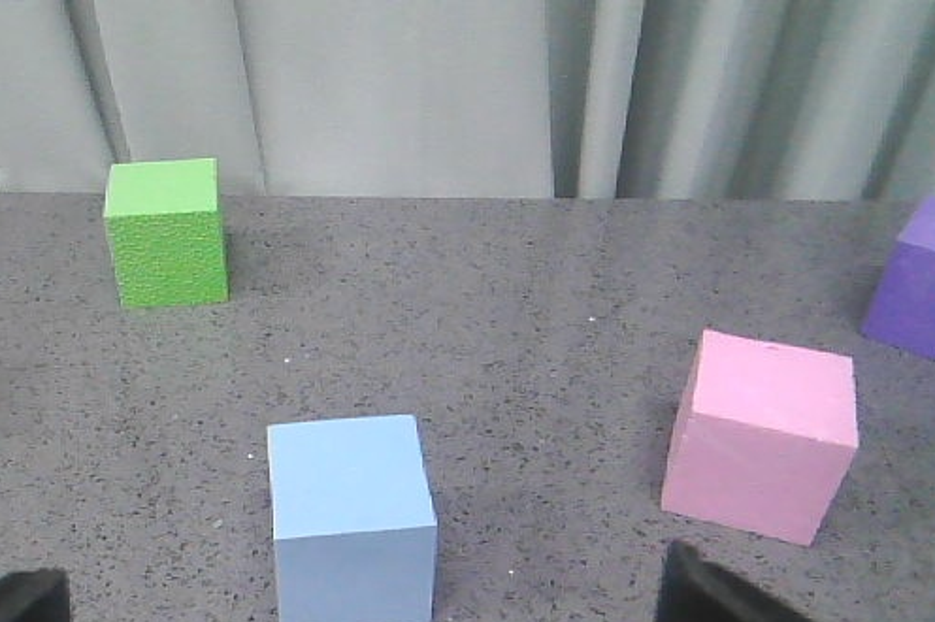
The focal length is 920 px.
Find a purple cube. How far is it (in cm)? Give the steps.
Pixel: (915, 306)
Edges: (911, 217), (911, 351)
Size in the image = 351 - 217 = 134 px
Actual size ~ 7.0 cm
Depth = focal length * actual size / size in the image = 920 * 7.0 / 134 = 48.1 cm
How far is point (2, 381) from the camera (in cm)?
48.4
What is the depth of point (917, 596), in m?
0.379
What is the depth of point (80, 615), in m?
0.373
